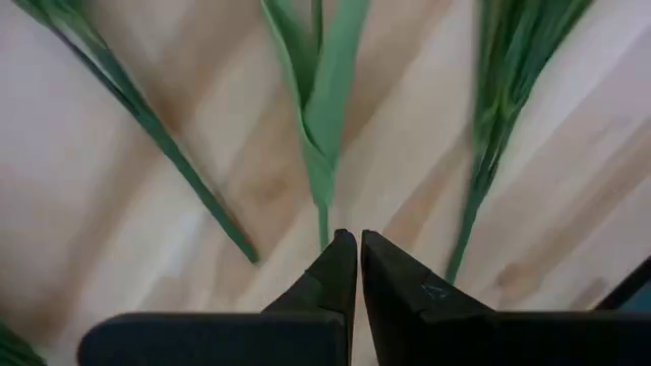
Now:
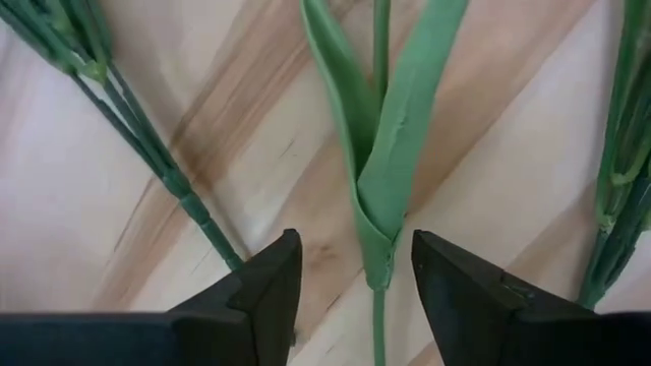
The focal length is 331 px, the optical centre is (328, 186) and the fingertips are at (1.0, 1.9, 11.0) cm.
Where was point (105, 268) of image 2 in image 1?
[82, 207]
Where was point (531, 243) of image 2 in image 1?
[432, 168]
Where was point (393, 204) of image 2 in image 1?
[331, 132]
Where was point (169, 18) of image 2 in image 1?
out of view
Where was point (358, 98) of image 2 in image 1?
[302, 52]
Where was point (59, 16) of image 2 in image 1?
out of view
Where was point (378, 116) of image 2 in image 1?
[316, 65]
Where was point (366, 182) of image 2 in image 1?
[310, 116]
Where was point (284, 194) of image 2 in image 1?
[243, 135]
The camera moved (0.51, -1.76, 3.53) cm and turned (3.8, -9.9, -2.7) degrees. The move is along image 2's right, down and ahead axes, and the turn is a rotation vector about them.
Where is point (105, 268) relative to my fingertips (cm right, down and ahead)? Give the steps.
In image 1: (82, 207)
Lens distortion: small
With the camera's turn undone = (82, 207) rotated by (-3.8, 9.9, 2.7) degrees = (159, 217)
Disparity in x = 159 - 105 = 54 px
Pixels from centre = 159 - 328 = -169 px
Depth = (focal length * move right - pixels from centre * move ahead) / disparity = (331 * 0.51 - (-169) * 3.53) / 54 = (168.81 - (-596.57)) / 54 = 765.38 / 54 = 14.2 cm
Right of the camera: about -9.7 cm
Down from the camera: about 3.6 cm
Offset = (right, down, depth) - fingertips = (-9.7, 3.6, 14.2) - (1.0, 1.9, 11.0) = (-10.7, 1.7, 3.2) cm
Is that point where the fingertips would close? no
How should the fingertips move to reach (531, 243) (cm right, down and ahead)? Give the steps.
In image 1: (432, 168)
Lens distortion: small
With the camera's turn undone = (432, 168) rotated by (-3.8, 9.9, 2.7) degrees = (499, 196)
Disparity in y = 196 - 243 = -47 px
Pixels from centre = 196 - 186 = 10 px
Depth = (focal length * move down - pixels from centre * move ahead) / disparity = (331 * (-1.76) - 10 * 3.53) / (-47) = (-582.56 - 35.3) / (-47) = -617.86 / (-47) = 13.1 cm
Right of the camera = (x - centre x) * depth / focal length = (531 - 328) * 13.1 / 331 = 8.0 cm
Down from the camera = (y - centre y) * depth / focal length = (243 - 186) * 13.1 / 331 = 2.3 cm
Offset = (right, down, depth) - fingertips = (8.0, 2.3, 13.1) - (1.0, 1.9, 11.0) = (7.0, 0.4, 2.1) cm
Is that point where the fingertips would close? no
